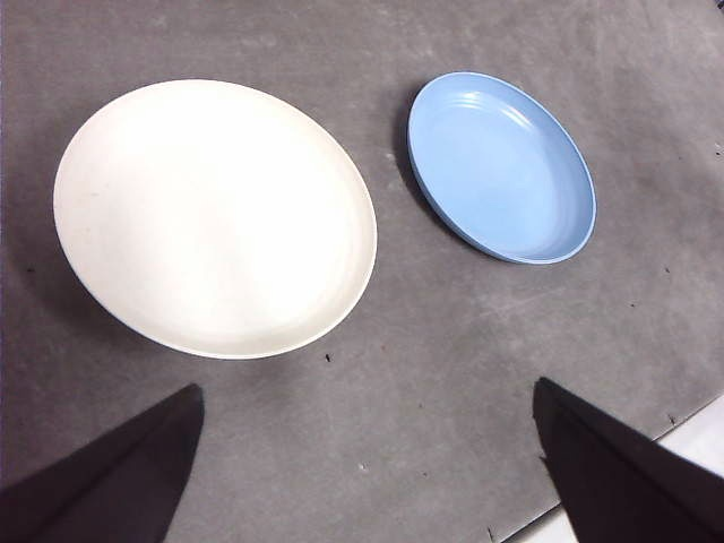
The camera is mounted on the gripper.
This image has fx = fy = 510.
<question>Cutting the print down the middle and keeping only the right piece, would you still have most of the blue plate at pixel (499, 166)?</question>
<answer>Yes.</answer>
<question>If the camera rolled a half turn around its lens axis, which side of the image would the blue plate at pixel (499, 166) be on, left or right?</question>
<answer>Left.</answer>
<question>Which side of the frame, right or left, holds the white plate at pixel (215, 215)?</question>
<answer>Left.</answer>
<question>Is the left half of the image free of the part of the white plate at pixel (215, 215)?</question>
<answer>No.</answer>
